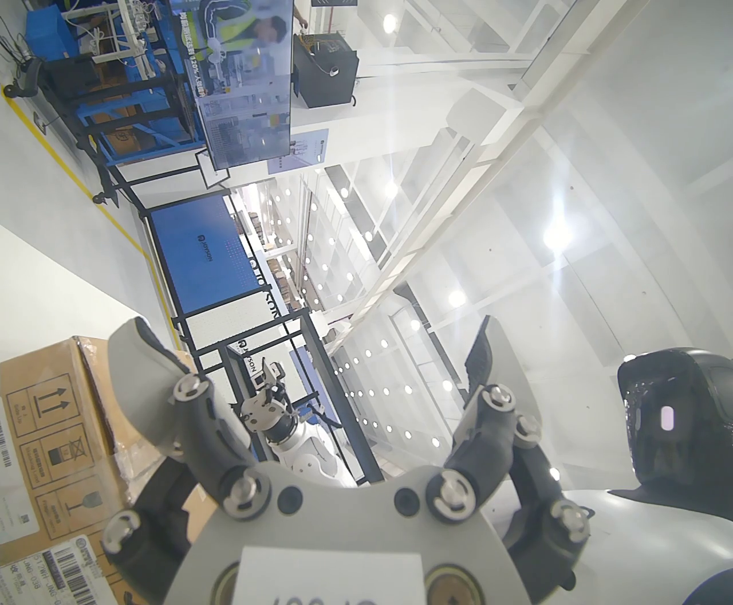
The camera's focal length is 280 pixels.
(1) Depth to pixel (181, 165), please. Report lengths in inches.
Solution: 114.7 inches.
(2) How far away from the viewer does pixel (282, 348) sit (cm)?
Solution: 326.8 centimeters.
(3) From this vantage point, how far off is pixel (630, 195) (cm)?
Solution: 416.5 centimeters.
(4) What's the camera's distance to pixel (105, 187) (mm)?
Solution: 2234 millimeters.
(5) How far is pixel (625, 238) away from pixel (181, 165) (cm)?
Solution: 684.1 centimeters.
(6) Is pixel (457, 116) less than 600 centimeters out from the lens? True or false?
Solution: True.
